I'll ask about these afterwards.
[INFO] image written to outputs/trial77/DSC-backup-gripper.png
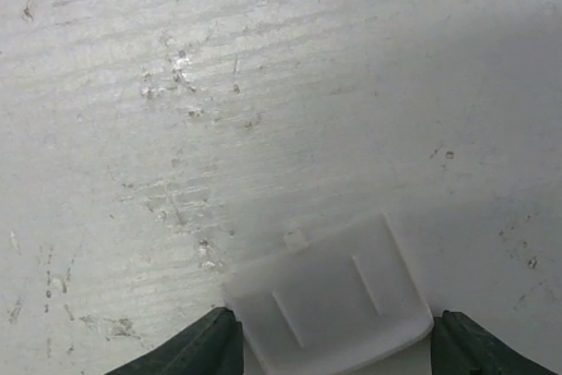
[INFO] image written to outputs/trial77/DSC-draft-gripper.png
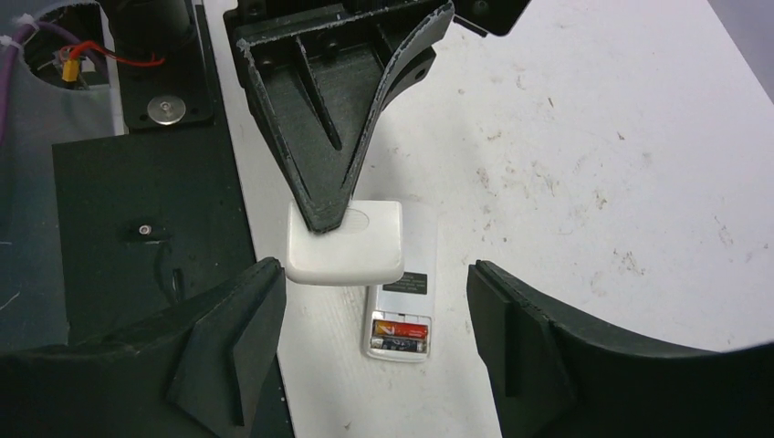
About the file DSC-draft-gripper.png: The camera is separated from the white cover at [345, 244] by 16 cm.
